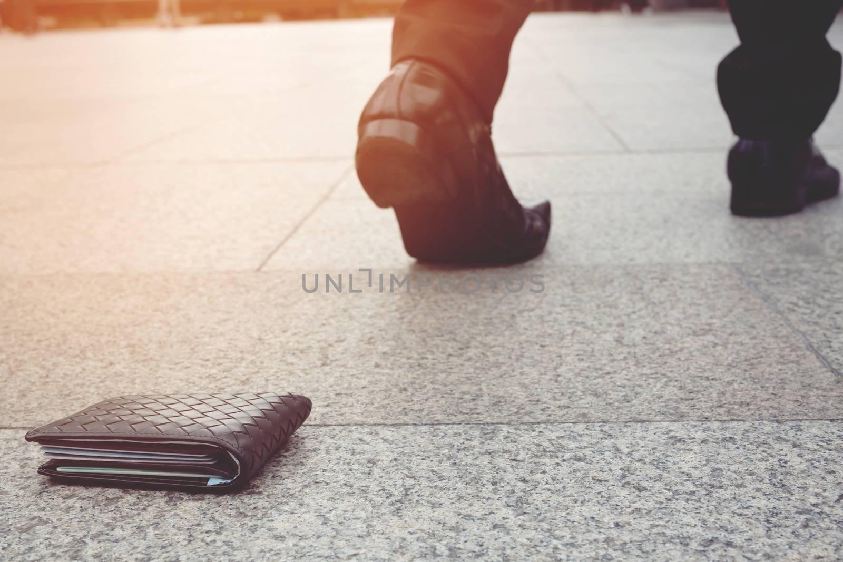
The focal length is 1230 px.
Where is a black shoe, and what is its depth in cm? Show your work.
Location: (442, 173)
Edges: (381, 84), (506, 262)
Size in pixels = sqrt((506 - 381)^2 + (262 - 84)^2) = 218 px
True size: about 20.0 cm
Distance = focal length * true size / size in pixels = 1230 * 20.0 / 218 = 112.8 cm
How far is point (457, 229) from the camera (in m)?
1.211
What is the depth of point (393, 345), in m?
1.059
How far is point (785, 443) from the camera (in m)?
0.866
